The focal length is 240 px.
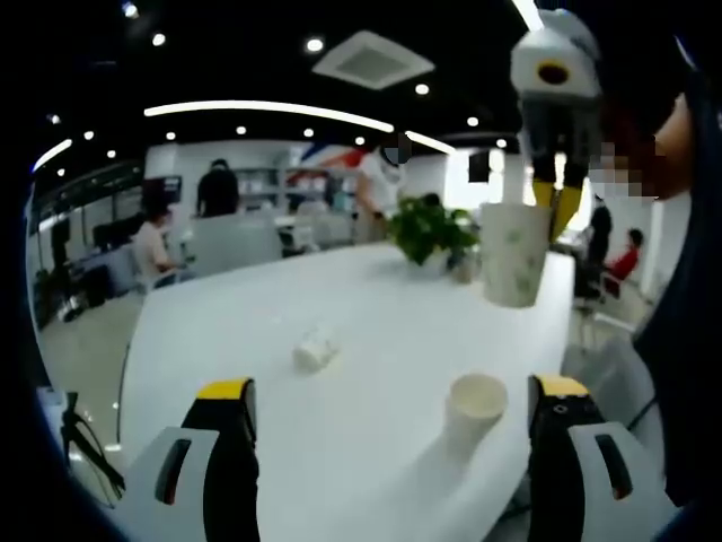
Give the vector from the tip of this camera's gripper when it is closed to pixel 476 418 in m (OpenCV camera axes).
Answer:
(0.096, 0.093, 0.079)

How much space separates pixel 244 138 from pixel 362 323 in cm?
531.9

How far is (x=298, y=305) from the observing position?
668 mm

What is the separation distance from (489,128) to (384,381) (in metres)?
5.46

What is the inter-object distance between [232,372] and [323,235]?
258.8 cm

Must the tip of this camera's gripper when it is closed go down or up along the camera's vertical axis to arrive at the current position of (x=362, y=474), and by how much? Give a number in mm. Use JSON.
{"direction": "down", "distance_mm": 192}

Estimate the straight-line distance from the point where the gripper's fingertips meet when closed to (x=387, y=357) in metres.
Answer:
0.36

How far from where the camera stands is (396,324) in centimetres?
59.5

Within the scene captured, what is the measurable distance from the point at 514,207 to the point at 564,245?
329.2 cm

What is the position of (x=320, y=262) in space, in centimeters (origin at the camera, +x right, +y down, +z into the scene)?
(-30.6, -7.3, 111.3)

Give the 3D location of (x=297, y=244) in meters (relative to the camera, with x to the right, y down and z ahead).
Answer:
(-1.041, -0.396, 2.690)

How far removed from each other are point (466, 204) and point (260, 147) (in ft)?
16.66

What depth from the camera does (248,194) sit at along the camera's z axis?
4178 mm

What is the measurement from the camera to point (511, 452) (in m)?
0.24

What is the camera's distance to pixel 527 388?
0.36m

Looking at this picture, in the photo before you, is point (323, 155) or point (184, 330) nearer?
point (184, 330)

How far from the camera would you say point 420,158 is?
6164 millimetres

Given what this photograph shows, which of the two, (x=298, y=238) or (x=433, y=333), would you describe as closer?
(x=433, y=333)

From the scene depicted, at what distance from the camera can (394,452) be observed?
0.26 m

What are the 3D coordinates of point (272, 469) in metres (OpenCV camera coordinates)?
(-0.144, 0.243, 0.208)

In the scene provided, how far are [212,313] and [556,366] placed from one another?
2.982ft

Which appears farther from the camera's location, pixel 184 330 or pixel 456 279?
pixel 456 279

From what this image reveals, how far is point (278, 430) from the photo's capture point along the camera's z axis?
0.889ft

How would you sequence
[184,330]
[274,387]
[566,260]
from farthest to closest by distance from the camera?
[566,260]
[184,330]
[274,387]

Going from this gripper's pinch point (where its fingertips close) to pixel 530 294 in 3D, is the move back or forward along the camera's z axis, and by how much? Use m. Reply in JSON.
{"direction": "forward", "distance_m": 0.047}

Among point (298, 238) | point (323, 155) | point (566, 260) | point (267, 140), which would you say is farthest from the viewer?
point (323, 155)

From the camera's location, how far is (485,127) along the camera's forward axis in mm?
4101
